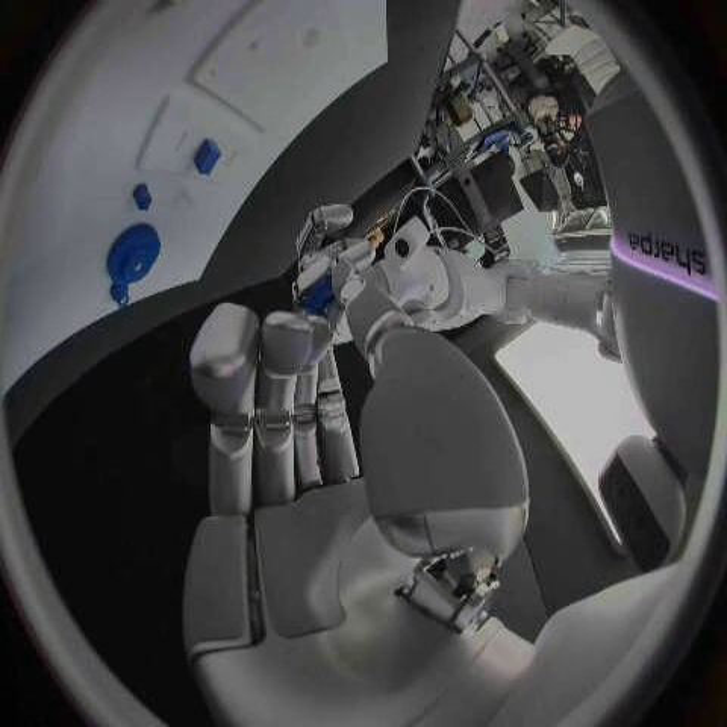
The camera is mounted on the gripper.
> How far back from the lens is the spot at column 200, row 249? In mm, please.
227 mm
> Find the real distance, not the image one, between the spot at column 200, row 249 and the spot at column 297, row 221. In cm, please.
27 cm
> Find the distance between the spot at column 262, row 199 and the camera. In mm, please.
262 mm
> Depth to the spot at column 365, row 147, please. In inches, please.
13 in
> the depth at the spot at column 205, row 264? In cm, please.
27 cm
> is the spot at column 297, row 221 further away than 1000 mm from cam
no
